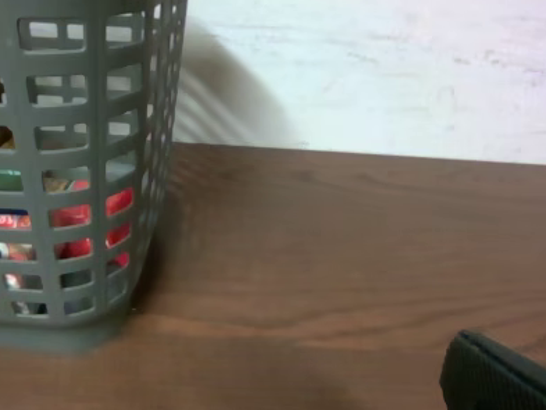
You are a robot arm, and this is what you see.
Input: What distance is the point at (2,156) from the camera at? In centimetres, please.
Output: 18.9cm
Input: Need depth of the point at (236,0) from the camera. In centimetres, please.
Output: 52.9cm
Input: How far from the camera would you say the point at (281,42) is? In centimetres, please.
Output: 55.9cm
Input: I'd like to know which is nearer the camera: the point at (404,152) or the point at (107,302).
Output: the point at (107,302)
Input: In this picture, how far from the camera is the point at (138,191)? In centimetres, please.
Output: 25.3cm
